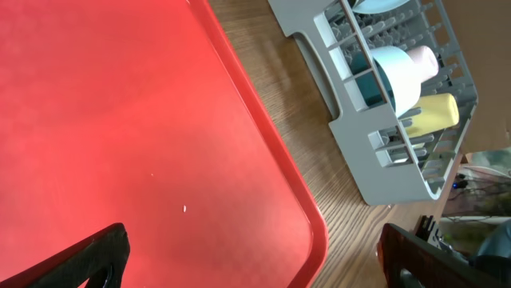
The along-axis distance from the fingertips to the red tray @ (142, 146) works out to 15 cm.
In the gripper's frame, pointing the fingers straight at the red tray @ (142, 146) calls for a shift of 11 cm left and 4 cm down.
